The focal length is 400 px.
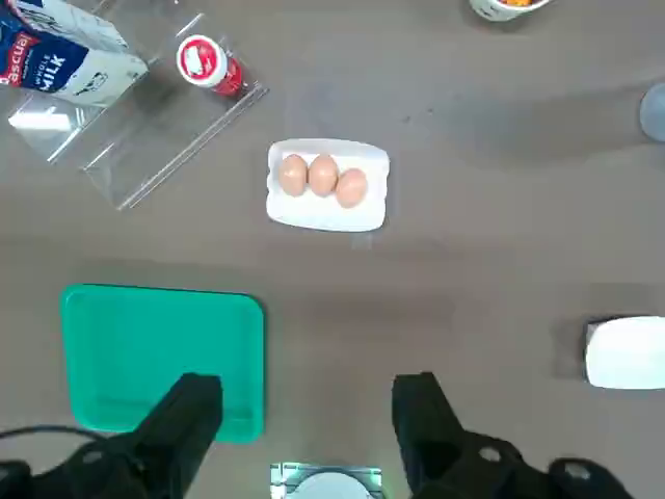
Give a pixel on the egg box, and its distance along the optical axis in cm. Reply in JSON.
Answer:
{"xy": [327, 183], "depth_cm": 57.1}

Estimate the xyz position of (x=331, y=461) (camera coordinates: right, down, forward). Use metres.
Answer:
(-0.007, 0.364, 0.703)

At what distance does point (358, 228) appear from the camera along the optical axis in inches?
23.30

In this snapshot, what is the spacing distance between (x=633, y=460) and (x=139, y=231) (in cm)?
89.7

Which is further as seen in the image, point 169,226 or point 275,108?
point 169,226

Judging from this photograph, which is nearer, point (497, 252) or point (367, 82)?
point (367, 82)

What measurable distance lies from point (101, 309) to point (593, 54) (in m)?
0.834

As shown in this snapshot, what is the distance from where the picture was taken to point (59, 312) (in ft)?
2.226

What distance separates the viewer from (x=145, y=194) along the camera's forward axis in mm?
625

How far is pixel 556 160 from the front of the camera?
0.577 meters

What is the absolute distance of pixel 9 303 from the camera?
68.1 cm

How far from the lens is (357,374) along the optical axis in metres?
0.667

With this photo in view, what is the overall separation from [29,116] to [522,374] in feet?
2.852

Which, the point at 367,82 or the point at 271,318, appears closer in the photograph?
the point at 367,82

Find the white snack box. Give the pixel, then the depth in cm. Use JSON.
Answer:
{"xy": [627, 352], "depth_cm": 59.7}

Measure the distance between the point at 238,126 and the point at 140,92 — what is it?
0.504ft

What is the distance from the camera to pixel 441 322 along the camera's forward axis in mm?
640

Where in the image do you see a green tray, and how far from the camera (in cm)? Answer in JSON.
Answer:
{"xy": [161, 355], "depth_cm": 67.4}

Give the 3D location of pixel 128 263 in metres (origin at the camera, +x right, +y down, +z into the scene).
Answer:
(-0.338, 0.016, 0.652)

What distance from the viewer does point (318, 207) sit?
601 mm
